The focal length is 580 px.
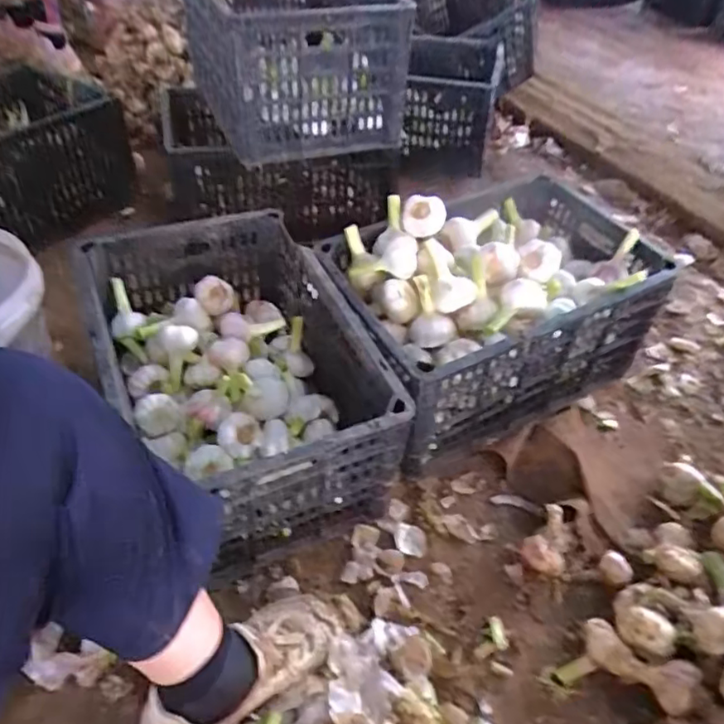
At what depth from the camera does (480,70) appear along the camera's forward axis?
1.702 meters

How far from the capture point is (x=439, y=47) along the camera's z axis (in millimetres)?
1401

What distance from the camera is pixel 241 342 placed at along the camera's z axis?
79.7 centimetres

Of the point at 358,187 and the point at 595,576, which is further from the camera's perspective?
the point at 358,187

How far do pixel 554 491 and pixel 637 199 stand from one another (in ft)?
2.912

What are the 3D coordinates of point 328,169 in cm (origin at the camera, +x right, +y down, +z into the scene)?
(-6.2, -35.7, 107.0)

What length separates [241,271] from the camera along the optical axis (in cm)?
89.3

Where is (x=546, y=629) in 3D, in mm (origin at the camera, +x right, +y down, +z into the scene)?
(223, 324, 698)

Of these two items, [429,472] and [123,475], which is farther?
[429,472]

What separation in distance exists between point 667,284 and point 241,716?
75.5cm

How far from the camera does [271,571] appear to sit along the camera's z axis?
0.717 meters

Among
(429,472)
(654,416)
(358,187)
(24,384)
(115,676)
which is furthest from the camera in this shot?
(358,187)

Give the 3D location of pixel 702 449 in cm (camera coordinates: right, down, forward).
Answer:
(53.5, 13.8, 90.8)

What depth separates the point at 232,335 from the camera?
80.4 centimetres

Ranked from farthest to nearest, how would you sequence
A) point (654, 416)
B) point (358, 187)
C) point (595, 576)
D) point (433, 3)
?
point (433, 3)
point (358, 187)
point (654, 416)
point (595, 576)

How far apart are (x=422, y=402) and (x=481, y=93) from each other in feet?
3.234

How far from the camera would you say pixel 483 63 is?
1687 mm

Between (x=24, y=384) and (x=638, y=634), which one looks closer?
(x=24, y=384)

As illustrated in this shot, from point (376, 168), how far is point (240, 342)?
51.1 cm

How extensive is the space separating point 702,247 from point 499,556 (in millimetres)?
885

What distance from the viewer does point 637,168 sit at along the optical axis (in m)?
1.400

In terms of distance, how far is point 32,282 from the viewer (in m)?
0.689

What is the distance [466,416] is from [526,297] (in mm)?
178
